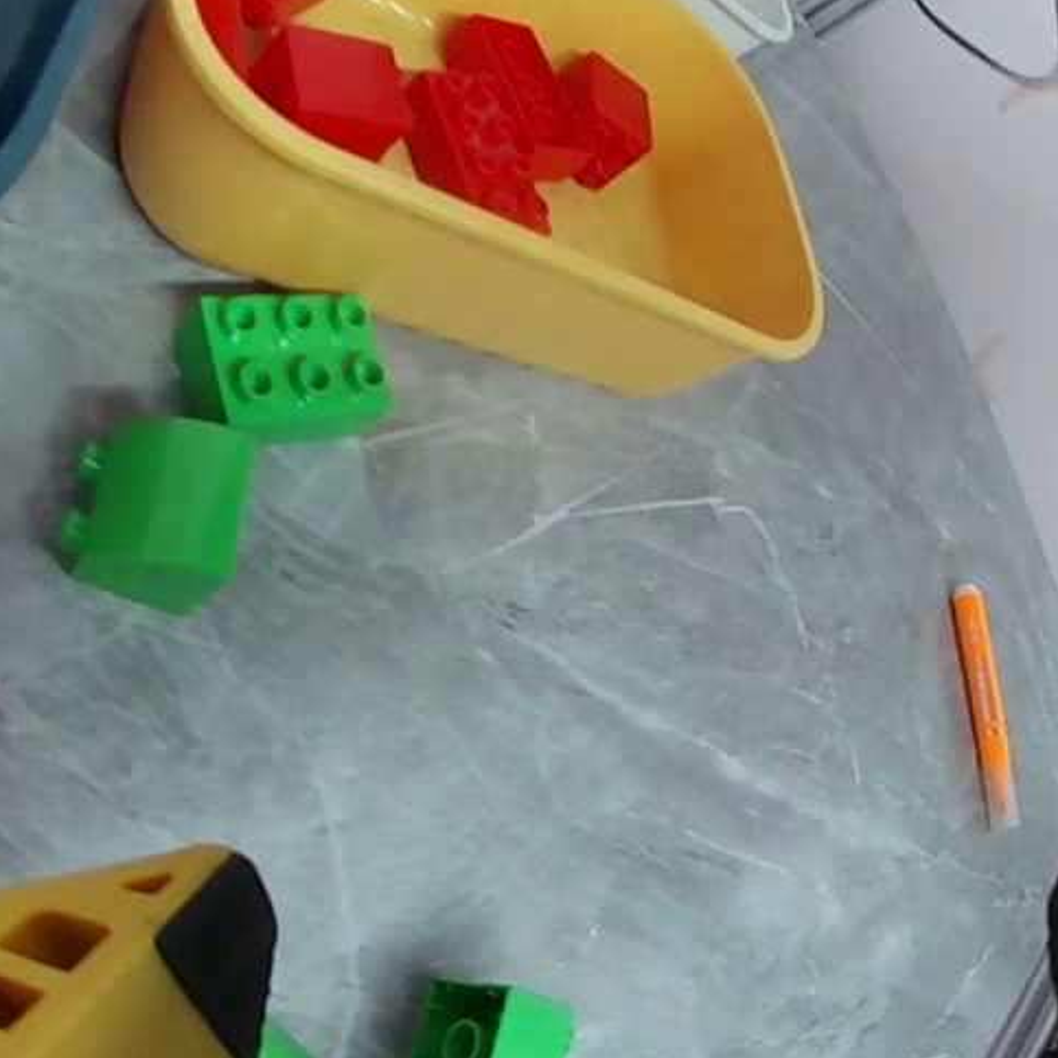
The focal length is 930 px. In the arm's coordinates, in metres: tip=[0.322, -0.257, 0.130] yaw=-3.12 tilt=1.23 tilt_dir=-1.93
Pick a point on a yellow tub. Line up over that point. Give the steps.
Yellow tub: at (474, 285)
Where the gripper would land: (245, 908)
Offset right in the image ≈ 0.012 m
Offset up in the image ≈ 0.153 m
Image right, in the arm's axes = (cos(yaw), sin(yaw)) = (cos(-3.12), sin(-3.12)) = (-1.000, -0.022)
Image up, in the arm's axes = (-sin(yaw), cos(yaw)) = (0.022, -1.000)
Move = offset right · image right + offset up · image up = 0.012 · (-1.000, -0.022) + 0.153 · (0.022, -1.000) = (-0.009, -0.153) m
New position = tip + move = (0.322, -0.257) + (-0.009, -0.153) = (0.313, -0.410) m
Length of the move = √((-0.009)² + (-0.153)²) = 0.153 m
Lined up before the move (within 0.02 m)? 0.153 ≥ 0.02, so no
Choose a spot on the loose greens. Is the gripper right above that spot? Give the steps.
Loose greens: at (283, 362)
Where the gripper would land: (245, 908)
Offset right in the image ≈ -0.023 m, ignoring height (the point only appears right of the landing spot because of the viewpoint)
Offset up in the image ≈ 0.120 m
Image right, in the arm's axes = (cos(yaw), sin(yaw)) = (cos(-3.12), sin(-3.12)) = (-1.000, -0.022)
Image up, in the arm's axes = (-sin(yaw), cos(yaw)) = (0.022, -1.000)
Move = offset right · image right + offset up · image up = -0.023 · (-1.000, -0.022) + 0.120 · (0.022, -1.000) = (0.026, -0.119) m
New position = tip + move = (0.322, -0.257) + (0.026, -0.119) = (0.348, -0.376) m
Length of the move = √(0.026² + (-0.119)²) = 0.122 m
Lined up (within 0.02 m)? 0.122 ≥ 0.02, so no
